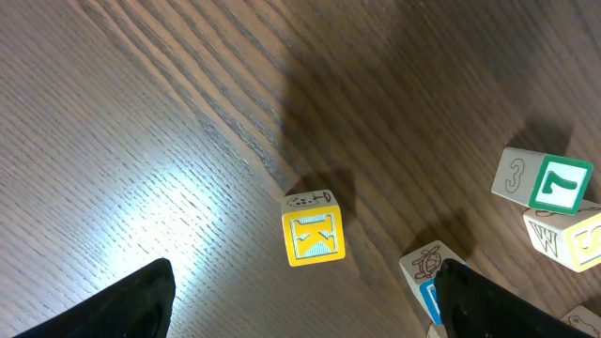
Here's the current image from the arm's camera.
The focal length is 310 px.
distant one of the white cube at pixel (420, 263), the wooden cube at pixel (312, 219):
white cube
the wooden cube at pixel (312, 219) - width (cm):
2.9
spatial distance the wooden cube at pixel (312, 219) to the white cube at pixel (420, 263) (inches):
3.1
